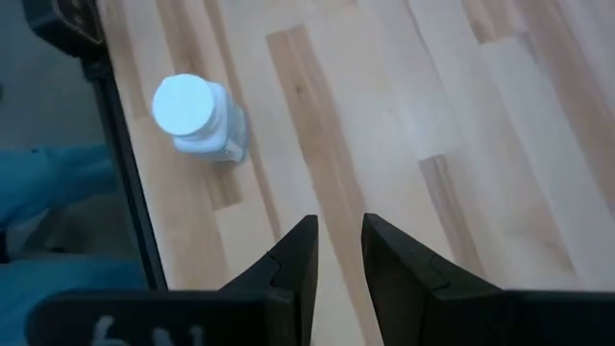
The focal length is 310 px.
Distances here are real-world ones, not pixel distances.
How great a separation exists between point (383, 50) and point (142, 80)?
0.219 metres

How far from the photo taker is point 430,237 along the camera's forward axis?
0.834 ft

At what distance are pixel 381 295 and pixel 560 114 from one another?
0.272 m

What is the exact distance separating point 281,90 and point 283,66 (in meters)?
0.022

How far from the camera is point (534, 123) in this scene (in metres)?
0.261

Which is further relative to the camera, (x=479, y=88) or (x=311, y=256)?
(x=479, y=88)

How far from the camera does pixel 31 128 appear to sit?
1.020 m

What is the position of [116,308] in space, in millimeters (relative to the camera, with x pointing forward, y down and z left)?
(35, 15, 22)

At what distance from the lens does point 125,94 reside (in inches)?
11.06

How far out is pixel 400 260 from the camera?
0.072m

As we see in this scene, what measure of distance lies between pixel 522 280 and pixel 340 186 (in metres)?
0.162

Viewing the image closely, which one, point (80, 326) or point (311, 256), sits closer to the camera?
point (80, 326)

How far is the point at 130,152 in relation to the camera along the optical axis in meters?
0.274

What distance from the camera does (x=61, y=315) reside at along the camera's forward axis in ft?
0.118

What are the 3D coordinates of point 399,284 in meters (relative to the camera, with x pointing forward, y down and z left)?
(0.073, 0.026, -0.021)

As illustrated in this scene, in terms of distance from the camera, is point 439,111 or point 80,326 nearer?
point 80,326

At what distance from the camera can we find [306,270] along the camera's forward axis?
7.2 centimetres
